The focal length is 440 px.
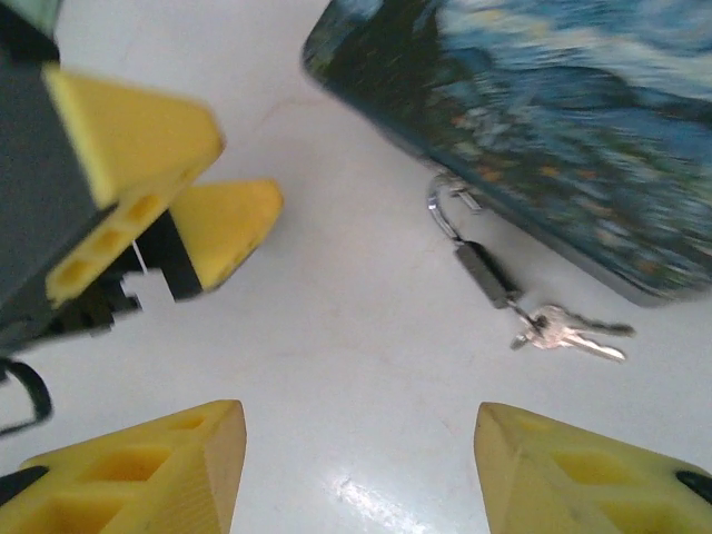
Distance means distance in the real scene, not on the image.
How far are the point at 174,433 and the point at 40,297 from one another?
62 mm

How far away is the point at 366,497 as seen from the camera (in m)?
0.226

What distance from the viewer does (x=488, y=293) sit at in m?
0.194

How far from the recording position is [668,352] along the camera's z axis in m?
0.172

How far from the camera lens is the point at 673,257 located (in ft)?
0.376

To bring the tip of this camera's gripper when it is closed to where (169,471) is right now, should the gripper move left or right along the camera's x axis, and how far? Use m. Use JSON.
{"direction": "left", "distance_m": 0.029}

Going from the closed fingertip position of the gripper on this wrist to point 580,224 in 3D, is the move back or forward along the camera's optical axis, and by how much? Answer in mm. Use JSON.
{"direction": "forward", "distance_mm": 33}

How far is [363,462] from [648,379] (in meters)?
0.139

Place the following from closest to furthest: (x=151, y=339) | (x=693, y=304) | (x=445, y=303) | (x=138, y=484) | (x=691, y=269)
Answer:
(x=138, y=484) < (x=691, y=269) < (x=693, y=304) < (x=445, y=303) < (x=151, y=339)

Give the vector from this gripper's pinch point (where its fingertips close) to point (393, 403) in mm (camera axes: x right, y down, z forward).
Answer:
(20, 38, 133)

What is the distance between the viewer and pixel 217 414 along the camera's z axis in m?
0.082

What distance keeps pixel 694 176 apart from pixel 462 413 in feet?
0.455

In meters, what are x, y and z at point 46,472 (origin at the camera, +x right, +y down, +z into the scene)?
(-0.045, 0.030, 0.063)

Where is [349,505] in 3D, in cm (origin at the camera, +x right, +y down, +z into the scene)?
(-0.1, 12.8, 23.0)

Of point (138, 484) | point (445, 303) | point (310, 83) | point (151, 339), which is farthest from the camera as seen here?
point (151, 339)

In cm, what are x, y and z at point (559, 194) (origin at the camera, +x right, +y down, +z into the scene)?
(6.2, -2.1, 13.1)

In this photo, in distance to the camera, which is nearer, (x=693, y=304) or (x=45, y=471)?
(x=45, y=471)

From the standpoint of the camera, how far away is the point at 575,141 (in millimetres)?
131

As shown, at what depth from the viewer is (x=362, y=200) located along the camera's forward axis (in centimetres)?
25.5

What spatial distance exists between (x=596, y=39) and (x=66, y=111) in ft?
0.487

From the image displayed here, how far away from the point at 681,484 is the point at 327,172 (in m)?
0.236

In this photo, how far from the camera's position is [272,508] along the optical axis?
254 mm

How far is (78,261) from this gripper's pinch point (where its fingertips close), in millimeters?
83

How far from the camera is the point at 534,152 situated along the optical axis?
0.448ft

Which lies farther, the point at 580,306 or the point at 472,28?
the point at 580,306

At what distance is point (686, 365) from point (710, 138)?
98 mm
